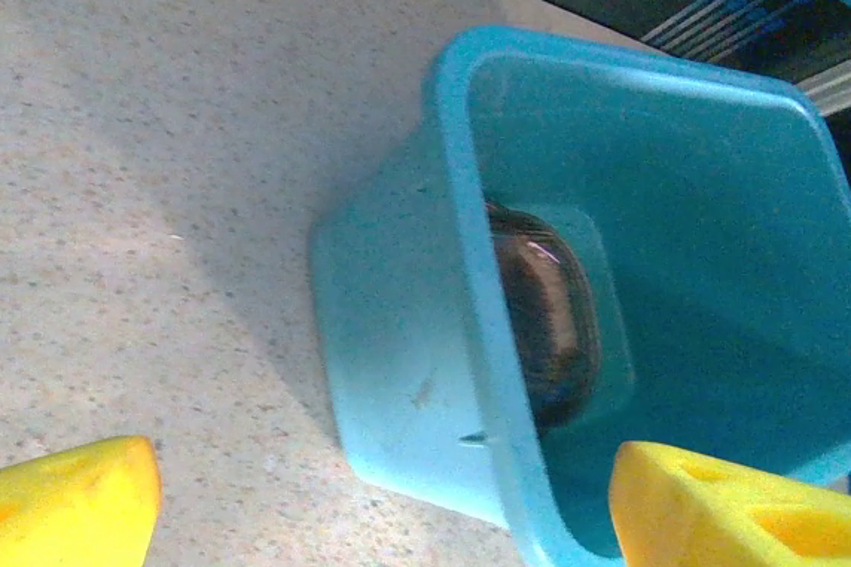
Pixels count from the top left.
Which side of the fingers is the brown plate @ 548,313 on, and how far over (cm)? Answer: right: 11.4 centimetres
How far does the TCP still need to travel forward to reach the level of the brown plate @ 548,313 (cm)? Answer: about 27.5 centimetres
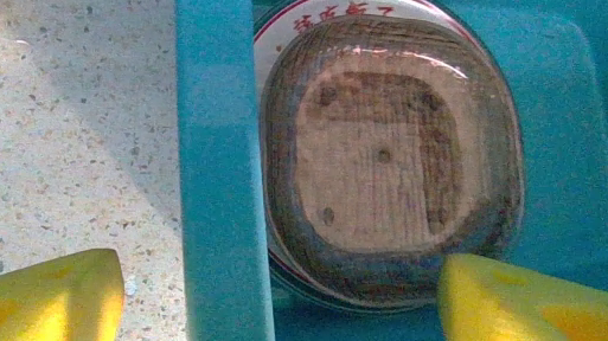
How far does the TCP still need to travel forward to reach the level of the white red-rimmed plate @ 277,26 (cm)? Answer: about 15.8 centimetres
